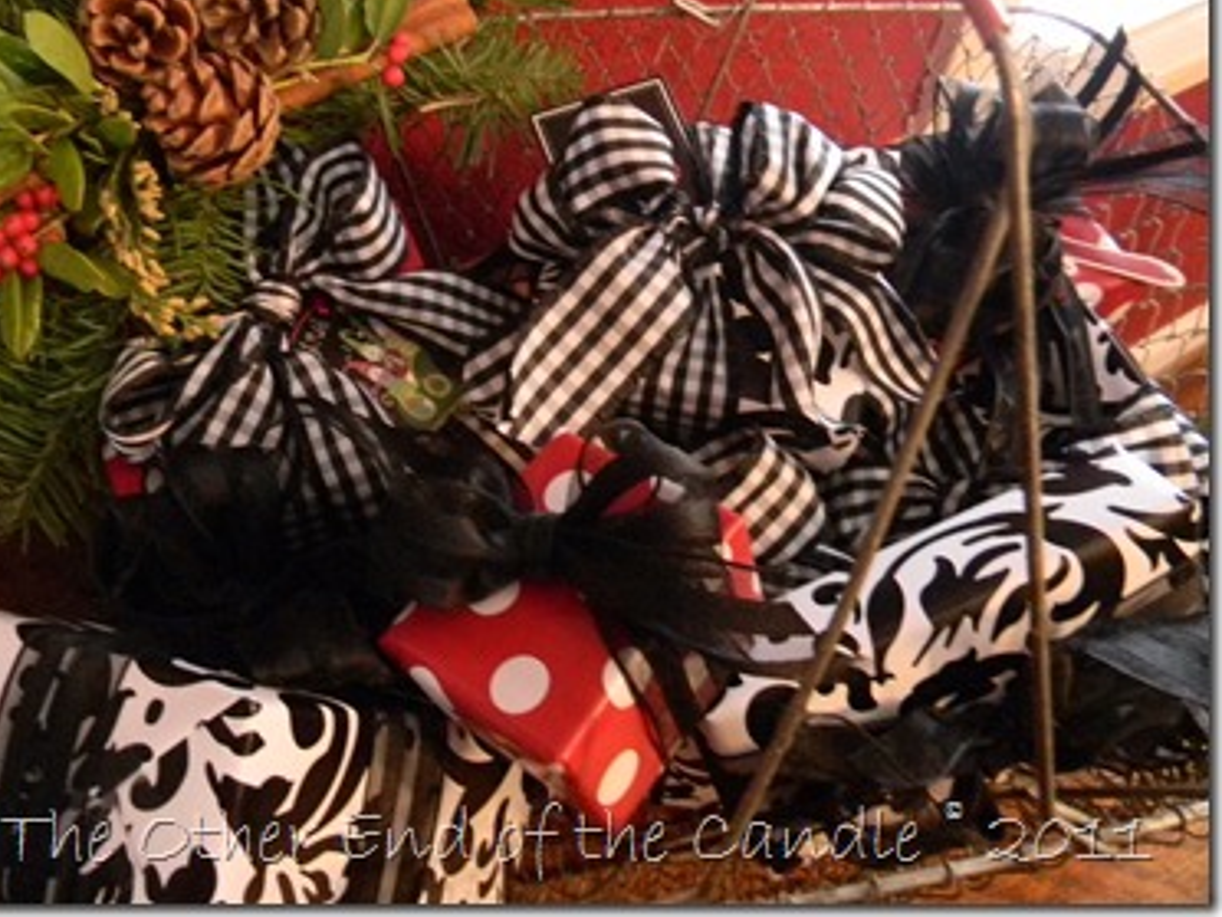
Find the depth of the red polka dot gift box at (556,665). I need it in inches.
Answer: roughly 33.3 in
Is the striped ribbon at (707,297) further back in the scene than the wrapped gift at (172,780)?
Answer: yes
How far does the black organza ribbon at (579,550) lie from the point of view of this shot in inches?
Answer: roughly 33.6 in
For this image, determine the depth of the pine needle sprig at (14,402). I need it in inches.
Answer: roughly 37.9 in
What's the distance to the point at (287,34) from the camera position in inches?
Answer: roughly 36.4 in
how about the point at (277,603), is it farther than 60 in from the camera
Answer: no
